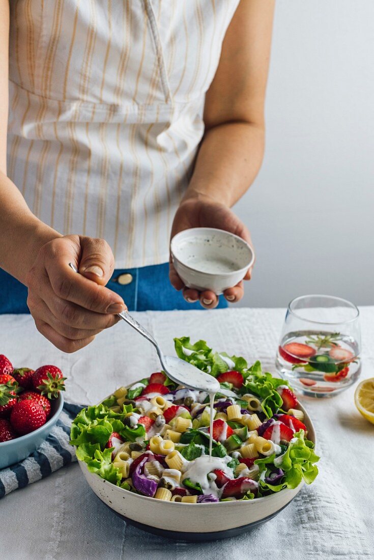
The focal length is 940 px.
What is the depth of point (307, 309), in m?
1.193
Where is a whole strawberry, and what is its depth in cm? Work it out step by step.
Pixel: (27, 416)
Endpoints: (11, 425), (42, 407)
Span in the image = sqrt((42 - 11)^2 + (425 - 407)^2) = 36 px
Real span ≈ 3.4 cm
Distance from the camera = focal length * real span / span in the image = 940 * 3.4 / 36 = 88.8 cm
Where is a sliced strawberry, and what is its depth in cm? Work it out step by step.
Pixel: (239, 487)
Endpoints: (222, 493), (257, 482)
Span in the image = sqrt((257 - 222)^2 + (493 - 482)^2) = 37 px
Real span ≈ 3.2 cm
Distance from the camera = focal length * real span / span in the image = 940 * 3.2 / 37 = 81.3 cm
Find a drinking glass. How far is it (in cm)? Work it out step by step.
Pixel: (319, 345)
Endpoints: (317, 396), (323, 296)
Span in the image = sqrt((323 - 317)^2 + (396 - 296)^2) = 100 px
Real span ≈ 11.7 cm
Distance from the camera = focal length * real span / span in the image = 940 * 11.7 / 100 = 110.0 cm
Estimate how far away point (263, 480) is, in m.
0.846
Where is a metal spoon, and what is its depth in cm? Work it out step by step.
Pixel: (174, 362)
Endpoints: (68, 264), (211, 393)
Span in the image = sqrt((211 - 68)^2 + (393 - 264)^2) = 193 px
Real span ≈ 19.4 cm
Distance from the camera = focal length * real span / span in the image = 940 * 19.4 / 193 = 94.5 cm
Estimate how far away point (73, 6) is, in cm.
105.6
